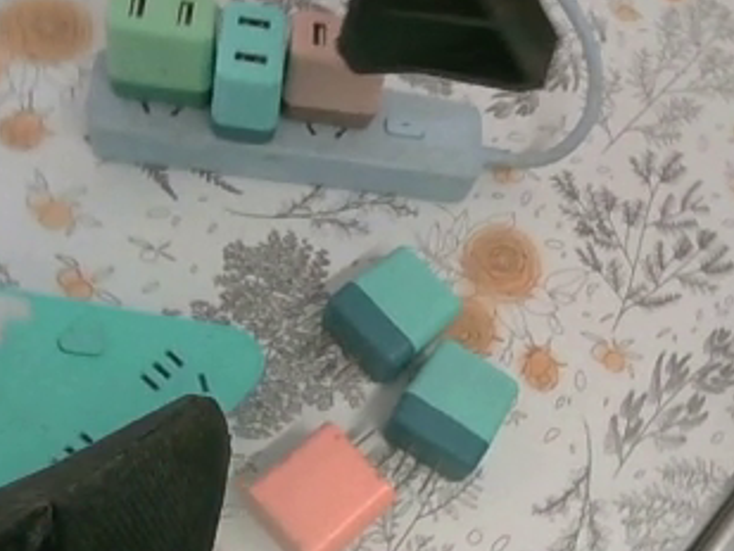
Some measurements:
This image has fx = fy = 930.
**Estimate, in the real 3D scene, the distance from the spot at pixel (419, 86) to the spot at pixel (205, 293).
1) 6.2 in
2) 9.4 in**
1

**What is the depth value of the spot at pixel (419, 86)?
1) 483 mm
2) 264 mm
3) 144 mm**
1

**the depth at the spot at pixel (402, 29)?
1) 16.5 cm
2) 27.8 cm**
2

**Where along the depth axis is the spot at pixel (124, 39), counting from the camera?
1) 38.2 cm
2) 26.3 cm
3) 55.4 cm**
1

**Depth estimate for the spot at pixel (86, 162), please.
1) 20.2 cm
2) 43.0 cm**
2

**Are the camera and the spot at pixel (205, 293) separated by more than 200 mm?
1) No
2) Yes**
2

